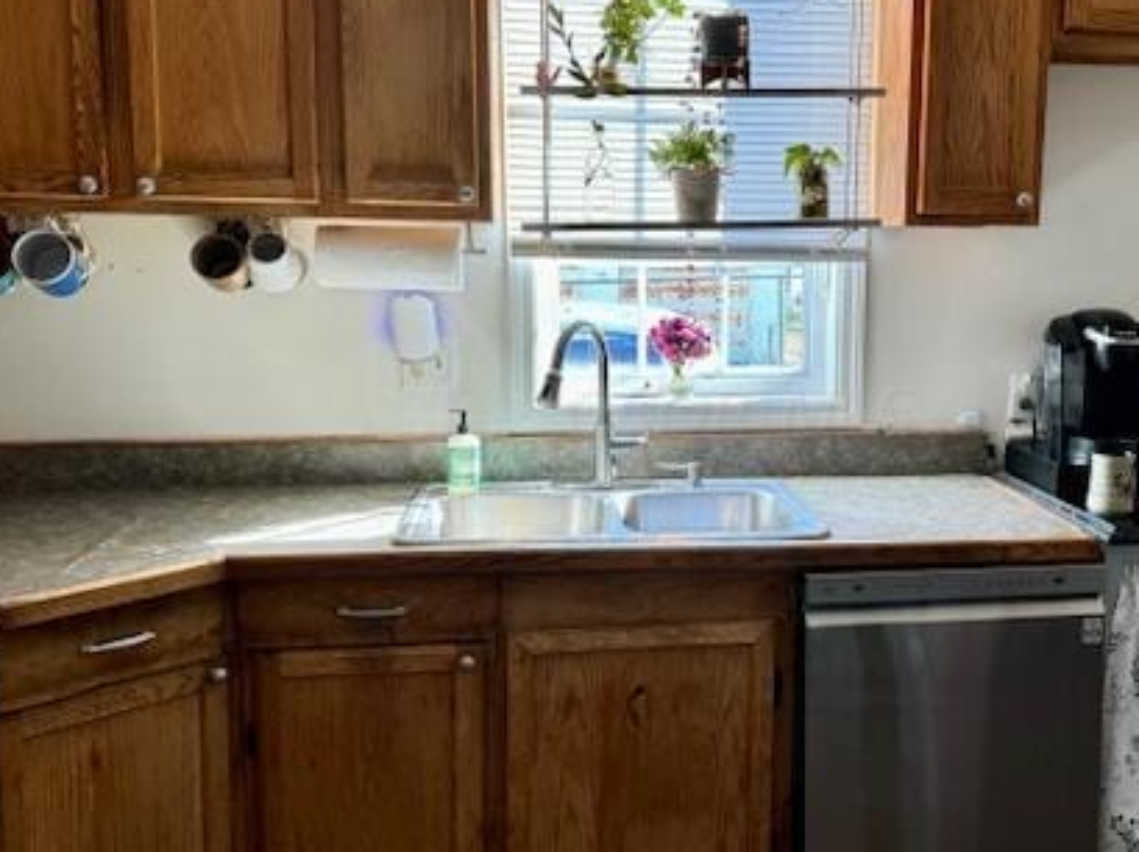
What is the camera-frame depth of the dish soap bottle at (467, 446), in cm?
262.5
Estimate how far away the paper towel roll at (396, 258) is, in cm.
259.2
